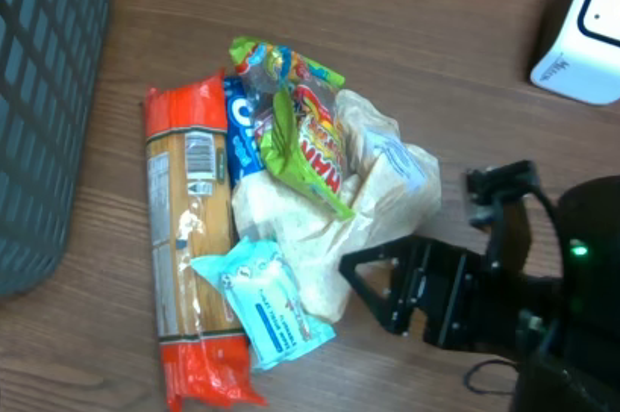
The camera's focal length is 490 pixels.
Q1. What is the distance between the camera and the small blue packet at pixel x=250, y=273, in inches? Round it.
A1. 15 inches

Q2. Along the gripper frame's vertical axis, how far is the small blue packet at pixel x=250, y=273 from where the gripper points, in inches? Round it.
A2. down: 6 inches

